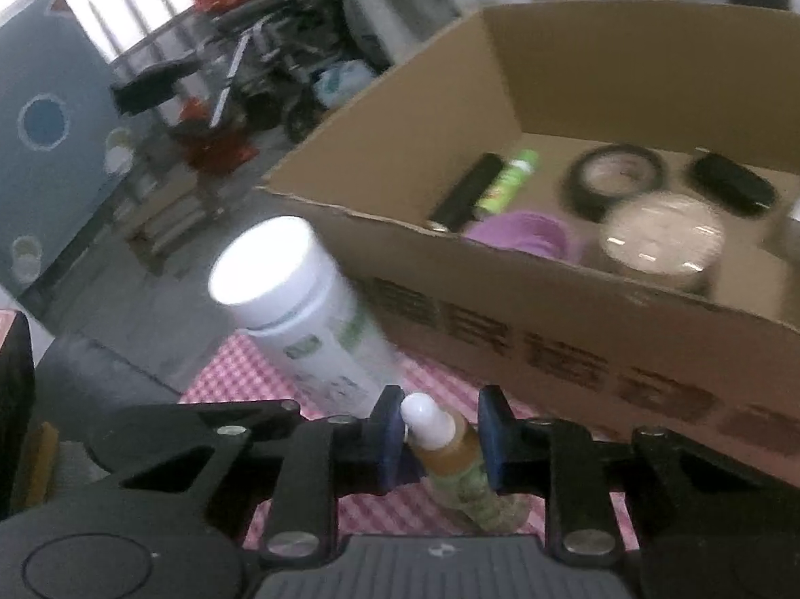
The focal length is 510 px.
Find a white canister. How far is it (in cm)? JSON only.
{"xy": [304, 317], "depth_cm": 19.9}
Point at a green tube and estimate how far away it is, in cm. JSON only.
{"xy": [508, 184], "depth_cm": 33.2}
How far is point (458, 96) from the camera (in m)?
0.328
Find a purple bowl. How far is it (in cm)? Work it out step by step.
Location: (525, 232)
Edge pixels: (479, 222), (569, 241)
Span in pixels = sqrt((569 - 479)^2 + (241 - 222)^2) = 92 px
Actual span ≈ 5.4 cm
Depth = focal length * actual span / span in pixels = 510 * 5.4 / 92 = 29.9 cm
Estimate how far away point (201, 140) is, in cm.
135.4
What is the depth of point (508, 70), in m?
0.352
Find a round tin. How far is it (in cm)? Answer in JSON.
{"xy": [661, 239], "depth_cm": 21.8}
